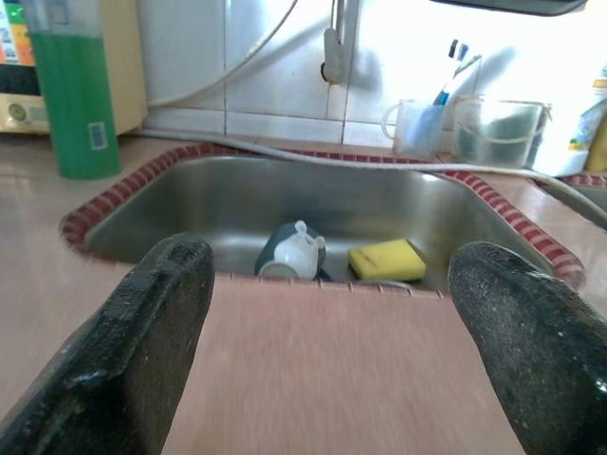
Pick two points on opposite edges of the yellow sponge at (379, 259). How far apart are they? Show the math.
Real size ≈ 10.3 cm
Endpoints: (349, 259), (421, 259)
Size in the image = 421 − 349 = 72 px
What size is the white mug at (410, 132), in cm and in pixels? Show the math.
Real size ≈ 7.8 cm
Endpoints: (407, 154), (415, 99)
Size in the image = √((415 − 407)² + (154 − 99)²) = 56 px
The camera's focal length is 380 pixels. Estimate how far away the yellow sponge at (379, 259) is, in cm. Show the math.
Depth = focal length × real size ÷ size in the image = 380 × 10.3 ÷ 72 = 54.4 cm
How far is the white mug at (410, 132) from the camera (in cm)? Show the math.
Depth = focal length × real size ÷ size in the image = 380 × 7.8 ÷ 56 = 52.9 cm
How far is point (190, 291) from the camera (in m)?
0.084
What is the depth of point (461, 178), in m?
0.519
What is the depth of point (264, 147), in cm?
54.7
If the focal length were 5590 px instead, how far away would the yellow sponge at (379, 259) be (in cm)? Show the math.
Depth = focal length × real size ÷ size in the image = 5590 × 10.3 ÷ 72 = 799.7 cm
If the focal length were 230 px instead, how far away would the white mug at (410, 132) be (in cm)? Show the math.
Depth = focal length × real size ÷ size in the image = 230 × 7.8 ÷ 56 = 32.0 cm
